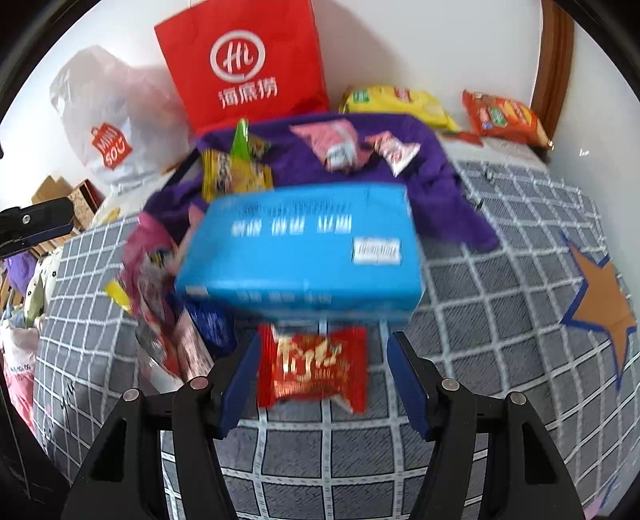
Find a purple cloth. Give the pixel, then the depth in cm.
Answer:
(436,176), 20.2 cm

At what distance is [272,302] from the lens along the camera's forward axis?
14.2 cm

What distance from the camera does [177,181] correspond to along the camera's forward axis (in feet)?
0.930

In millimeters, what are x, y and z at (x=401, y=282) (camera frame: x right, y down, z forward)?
(40, 5, 124)

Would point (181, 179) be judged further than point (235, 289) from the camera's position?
Yes

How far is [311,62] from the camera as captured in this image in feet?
0.803

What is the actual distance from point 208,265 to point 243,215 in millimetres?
41

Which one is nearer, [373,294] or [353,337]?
[373,294]

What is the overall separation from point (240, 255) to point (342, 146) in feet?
0.542

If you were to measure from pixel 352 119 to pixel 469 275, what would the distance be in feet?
0.870

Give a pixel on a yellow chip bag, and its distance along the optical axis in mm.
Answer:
[394, 102], 306 mm

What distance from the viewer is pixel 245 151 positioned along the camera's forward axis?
0.869 ft

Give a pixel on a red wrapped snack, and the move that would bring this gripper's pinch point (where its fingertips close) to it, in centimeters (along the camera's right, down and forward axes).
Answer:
[314, 366], offset (-0.7, 1.8, 0.8)

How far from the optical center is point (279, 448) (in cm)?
12.5

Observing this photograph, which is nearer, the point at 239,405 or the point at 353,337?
the point at 239,405

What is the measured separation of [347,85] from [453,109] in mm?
219

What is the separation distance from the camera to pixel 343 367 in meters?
0.139

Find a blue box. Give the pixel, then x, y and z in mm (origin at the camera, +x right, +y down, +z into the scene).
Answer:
(308,252), at (-9, -11, 138)

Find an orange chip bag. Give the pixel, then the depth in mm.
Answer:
[504, 118], 288 mm

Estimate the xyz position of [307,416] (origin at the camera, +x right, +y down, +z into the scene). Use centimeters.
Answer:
(-1.1, 9.2, 13.9)

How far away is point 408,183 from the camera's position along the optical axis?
232mm

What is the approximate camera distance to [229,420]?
0.218 ft
